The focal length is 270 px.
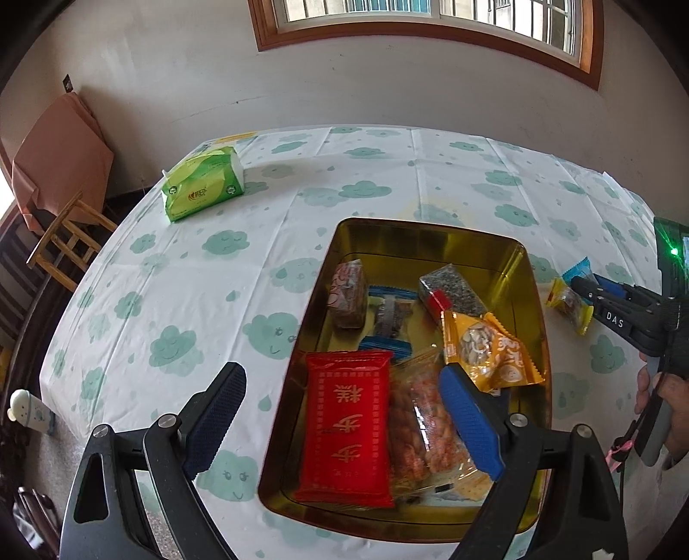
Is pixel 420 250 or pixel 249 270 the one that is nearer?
pixel 420 250

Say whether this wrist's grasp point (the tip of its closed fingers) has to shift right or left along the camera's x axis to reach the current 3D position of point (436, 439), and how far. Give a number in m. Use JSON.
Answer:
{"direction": "right", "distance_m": 0.059}

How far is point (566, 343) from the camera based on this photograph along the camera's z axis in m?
0.189

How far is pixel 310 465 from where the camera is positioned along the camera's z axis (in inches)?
5.41

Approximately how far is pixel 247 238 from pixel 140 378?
20.9 cm

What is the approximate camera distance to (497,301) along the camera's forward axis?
0.225 m

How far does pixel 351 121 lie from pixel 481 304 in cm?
114.3

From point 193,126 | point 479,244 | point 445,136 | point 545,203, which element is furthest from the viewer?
point 193,126

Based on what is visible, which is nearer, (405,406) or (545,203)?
(405,406)

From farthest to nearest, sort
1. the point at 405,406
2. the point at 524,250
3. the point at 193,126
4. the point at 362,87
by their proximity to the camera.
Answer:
the point at 193,126, the point at 362,87, the point at 524,250, the point at 405,406

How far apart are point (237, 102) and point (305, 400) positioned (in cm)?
141.4

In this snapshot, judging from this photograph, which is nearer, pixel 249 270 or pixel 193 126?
pixel 249 270

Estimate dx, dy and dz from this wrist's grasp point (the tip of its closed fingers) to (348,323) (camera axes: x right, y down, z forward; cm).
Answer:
(0.5, -1.0, 8.4)

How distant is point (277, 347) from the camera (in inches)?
8.80

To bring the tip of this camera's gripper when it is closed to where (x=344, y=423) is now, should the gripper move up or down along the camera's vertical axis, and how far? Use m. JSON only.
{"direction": "down", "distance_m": 0.046}

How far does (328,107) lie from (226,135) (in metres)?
0.599

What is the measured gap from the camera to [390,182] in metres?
0.347

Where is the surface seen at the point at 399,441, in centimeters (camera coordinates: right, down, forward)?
(3.6, 9.4, 14.7)

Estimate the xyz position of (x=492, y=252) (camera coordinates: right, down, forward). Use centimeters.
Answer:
(14.2, -3.8, 22.2)

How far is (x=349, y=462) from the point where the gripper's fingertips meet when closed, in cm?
6.8

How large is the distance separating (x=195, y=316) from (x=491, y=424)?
27.4cm

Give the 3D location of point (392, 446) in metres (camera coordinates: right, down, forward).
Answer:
(0.032, 0.097, 0.146)

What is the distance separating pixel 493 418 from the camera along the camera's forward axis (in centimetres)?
6.9

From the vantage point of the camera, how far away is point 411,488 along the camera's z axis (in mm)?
129

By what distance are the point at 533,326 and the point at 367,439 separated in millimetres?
150

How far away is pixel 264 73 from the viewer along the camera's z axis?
87.1 cm

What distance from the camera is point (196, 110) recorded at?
1039 mm
